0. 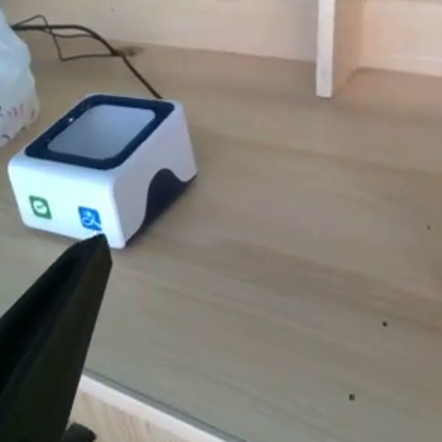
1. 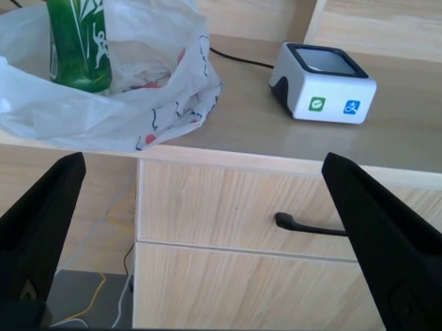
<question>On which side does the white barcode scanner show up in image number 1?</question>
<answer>right</answer>
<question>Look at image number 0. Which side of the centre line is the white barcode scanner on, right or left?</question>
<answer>left</answer>
